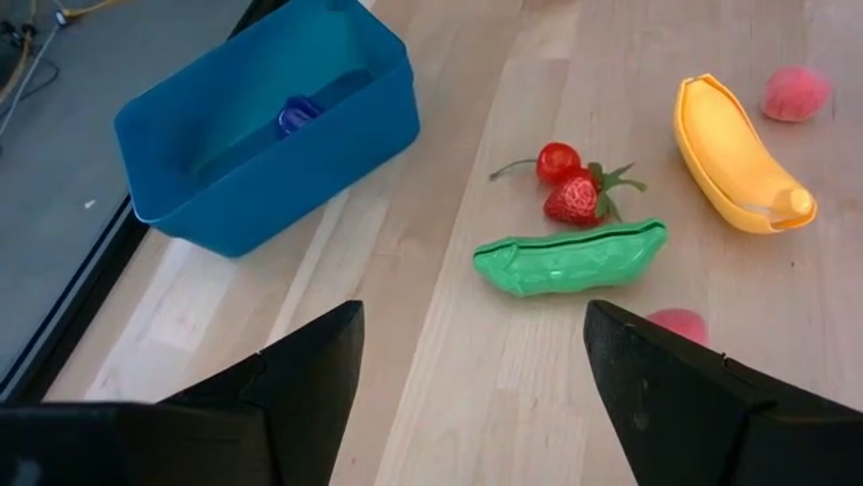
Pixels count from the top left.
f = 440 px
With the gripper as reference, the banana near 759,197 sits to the right.
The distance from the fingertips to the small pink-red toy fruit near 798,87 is twenty-four centimetres.
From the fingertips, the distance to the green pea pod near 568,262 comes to twelve centimetres.
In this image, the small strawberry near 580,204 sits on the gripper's right.
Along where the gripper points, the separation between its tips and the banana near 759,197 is ten centimetres.
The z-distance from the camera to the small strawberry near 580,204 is twenty-three centimetres.
